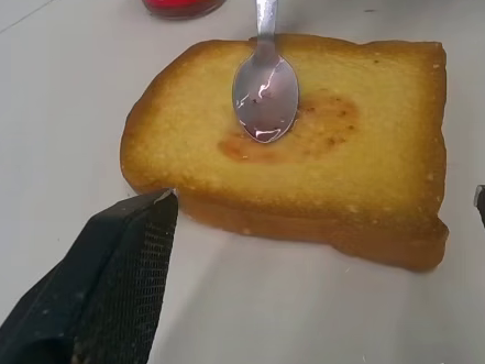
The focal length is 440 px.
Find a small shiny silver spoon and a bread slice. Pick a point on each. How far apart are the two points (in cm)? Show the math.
Small shiny silver spoon: pixel (266, 89), depth ≈ 17.7 cm
Bread slice: pixel (352, 182), depth ≈ 15.4 cm
Offset in the image plane ≈ 4.8 cm
Depth offset = 17.7 - 15.4 = 2.3 cm
Distance = sqrt(offset in the image plane^2 + depth offset^2) = sqrt(4.8^2 + 2.3^2) = 5.3 cm
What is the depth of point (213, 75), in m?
0.21
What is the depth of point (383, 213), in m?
0.15
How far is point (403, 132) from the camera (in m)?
0.17
